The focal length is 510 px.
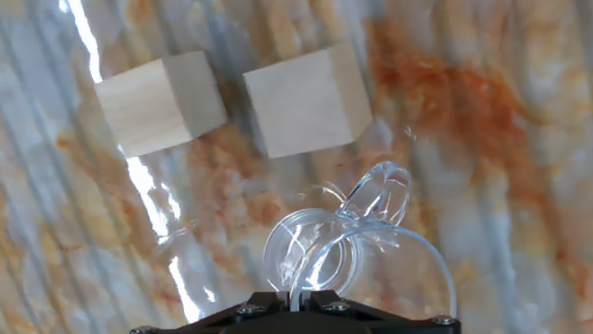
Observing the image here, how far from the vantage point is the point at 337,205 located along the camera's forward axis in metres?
0.400

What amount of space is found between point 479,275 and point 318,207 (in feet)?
0.431

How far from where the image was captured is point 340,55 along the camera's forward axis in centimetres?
33.1

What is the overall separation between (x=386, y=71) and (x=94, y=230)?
1.045 ft

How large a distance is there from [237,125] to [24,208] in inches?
10.33

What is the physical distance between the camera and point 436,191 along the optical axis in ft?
1.229

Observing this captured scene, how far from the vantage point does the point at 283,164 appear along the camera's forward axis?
16.08 inches

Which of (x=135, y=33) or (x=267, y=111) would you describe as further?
(x=135, y=33)

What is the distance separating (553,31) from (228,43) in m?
0.223

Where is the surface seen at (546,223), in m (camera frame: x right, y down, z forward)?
(0.173, 0.039, 0.356)

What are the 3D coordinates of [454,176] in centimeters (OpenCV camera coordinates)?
(11.3, 0.7, 36.7)

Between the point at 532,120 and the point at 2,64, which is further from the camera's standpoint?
the point at 2,64

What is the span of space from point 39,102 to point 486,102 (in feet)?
1.260

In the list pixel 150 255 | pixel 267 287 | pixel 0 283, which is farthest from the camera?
pixel 0 283

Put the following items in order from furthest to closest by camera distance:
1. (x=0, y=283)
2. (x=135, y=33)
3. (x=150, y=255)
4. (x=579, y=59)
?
(x=0, y=283), (x=150, y=255), (x=135, y=33), (x=579, y=59)

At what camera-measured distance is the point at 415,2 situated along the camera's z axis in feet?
1.115

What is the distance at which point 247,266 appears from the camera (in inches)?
17.76

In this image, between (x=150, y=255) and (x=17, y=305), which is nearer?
(x=150, y=255)

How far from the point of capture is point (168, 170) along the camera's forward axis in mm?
447

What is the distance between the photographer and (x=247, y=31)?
384 mm

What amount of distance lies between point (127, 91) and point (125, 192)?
138 millimetres

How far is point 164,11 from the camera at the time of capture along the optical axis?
402 millimetres

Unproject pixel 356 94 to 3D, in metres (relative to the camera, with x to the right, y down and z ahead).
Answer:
(0.040, -0.049, 0.345)
